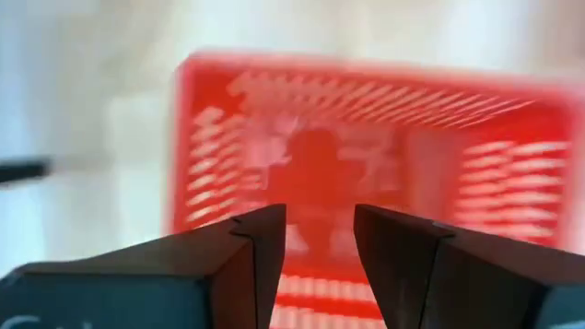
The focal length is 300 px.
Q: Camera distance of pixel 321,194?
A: 0.165 meters
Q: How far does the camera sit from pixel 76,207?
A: 0.176 meters
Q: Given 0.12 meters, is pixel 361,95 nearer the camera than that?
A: No
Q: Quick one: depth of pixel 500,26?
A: 0.152 meters
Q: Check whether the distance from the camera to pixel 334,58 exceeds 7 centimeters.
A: Yes
